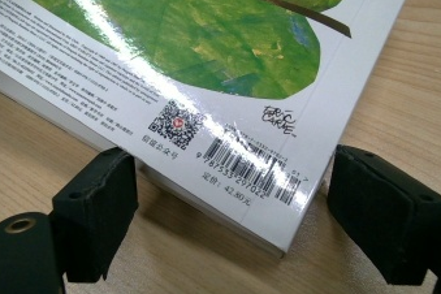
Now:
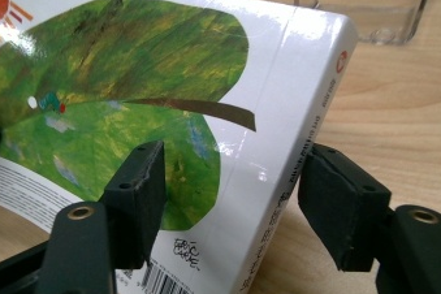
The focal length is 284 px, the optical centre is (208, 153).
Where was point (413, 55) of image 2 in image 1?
out of view
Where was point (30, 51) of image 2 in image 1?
out of view
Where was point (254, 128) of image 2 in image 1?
moved
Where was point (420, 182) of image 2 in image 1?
out of view
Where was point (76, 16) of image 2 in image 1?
out of view
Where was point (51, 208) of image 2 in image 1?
[57, 63]
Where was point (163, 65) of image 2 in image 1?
out of view
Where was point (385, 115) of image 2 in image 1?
out of view
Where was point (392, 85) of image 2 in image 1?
out of view
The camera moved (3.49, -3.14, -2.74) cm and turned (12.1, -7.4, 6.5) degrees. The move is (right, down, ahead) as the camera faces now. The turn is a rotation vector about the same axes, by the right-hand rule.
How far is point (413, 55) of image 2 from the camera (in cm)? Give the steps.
In image 1: out of view, so can't triangulate
Estimated depth ≈ 18.7 cm
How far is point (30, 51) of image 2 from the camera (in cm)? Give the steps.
In image 1: out of view, so can't triangulate
Estimated depth ≈ 12.1 cm
